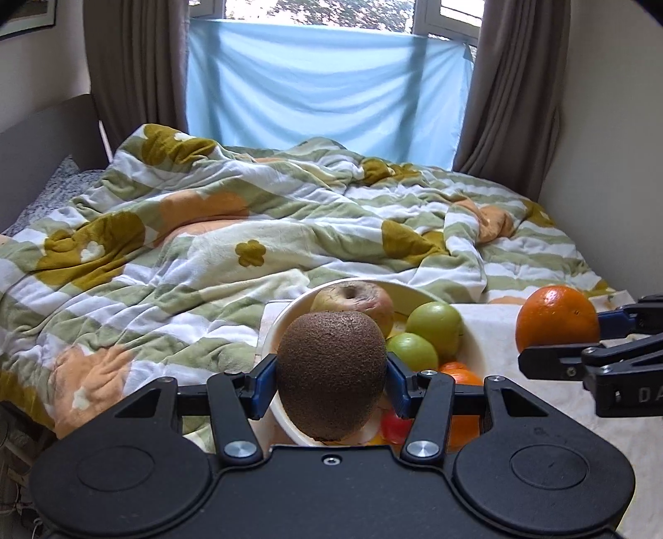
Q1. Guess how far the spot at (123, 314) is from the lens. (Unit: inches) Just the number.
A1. 20.1

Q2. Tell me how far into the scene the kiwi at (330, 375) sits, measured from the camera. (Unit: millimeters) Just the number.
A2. 115

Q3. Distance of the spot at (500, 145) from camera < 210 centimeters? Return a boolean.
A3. true

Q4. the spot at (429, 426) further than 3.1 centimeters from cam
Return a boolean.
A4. true

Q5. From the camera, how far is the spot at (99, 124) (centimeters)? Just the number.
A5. 94.4

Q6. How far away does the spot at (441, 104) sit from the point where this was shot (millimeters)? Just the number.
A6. 1199

